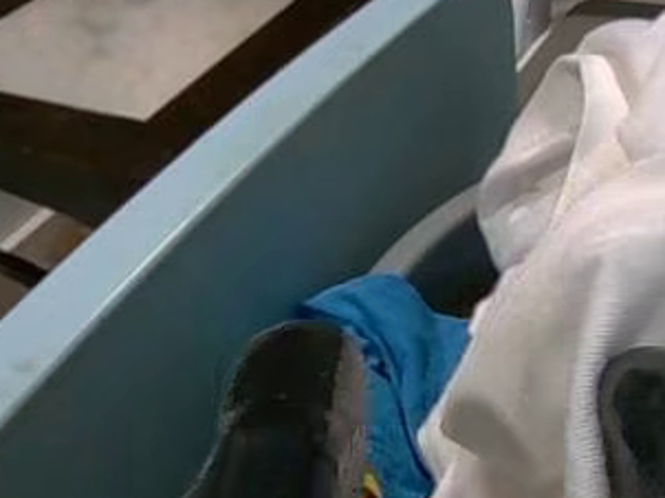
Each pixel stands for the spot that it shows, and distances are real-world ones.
need distance the spot at pixel (271, 27) to the spot at pixel (331, 291) 604mm
I need to know if the spot at pixel (331, 291) is closer than 700mm to the camera. yes
Depth estimate for the spot at pixel (650, 234), please. 111mm
